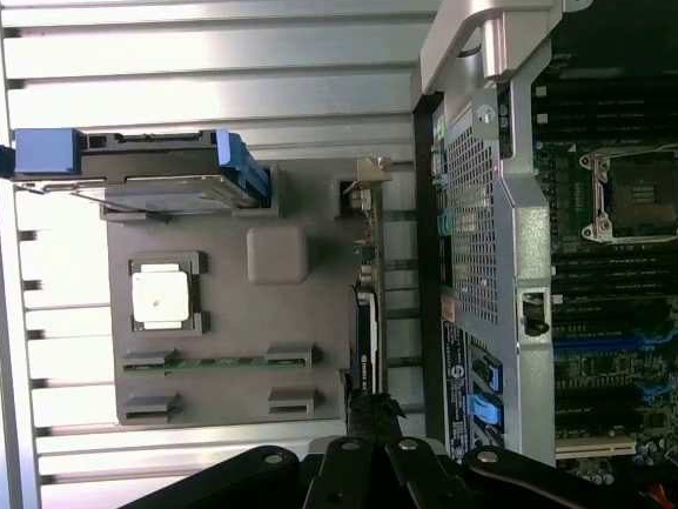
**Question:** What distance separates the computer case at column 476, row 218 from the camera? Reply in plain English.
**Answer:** It's 27 cm away.

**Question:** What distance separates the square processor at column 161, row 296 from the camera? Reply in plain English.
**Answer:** It's 36 cm away.

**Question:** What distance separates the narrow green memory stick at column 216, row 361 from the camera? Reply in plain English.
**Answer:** It's 36 cm away.

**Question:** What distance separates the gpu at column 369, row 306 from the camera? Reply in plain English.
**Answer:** It's 30 cm away.

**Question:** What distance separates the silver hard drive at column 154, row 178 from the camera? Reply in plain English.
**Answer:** It's 22 cm away.

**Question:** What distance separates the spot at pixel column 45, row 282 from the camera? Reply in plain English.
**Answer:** It's 38 cm away.

